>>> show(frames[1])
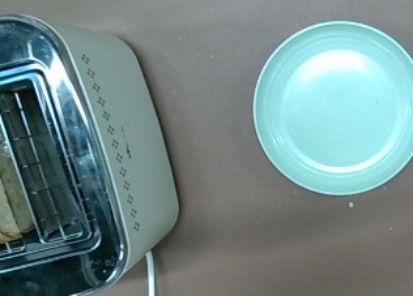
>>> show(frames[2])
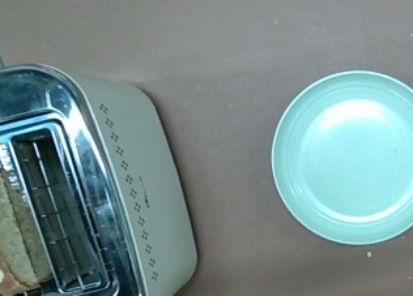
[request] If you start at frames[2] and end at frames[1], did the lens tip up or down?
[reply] down
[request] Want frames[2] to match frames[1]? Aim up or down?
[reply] down
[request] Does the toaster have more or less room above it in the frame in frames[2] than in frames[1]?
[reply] more
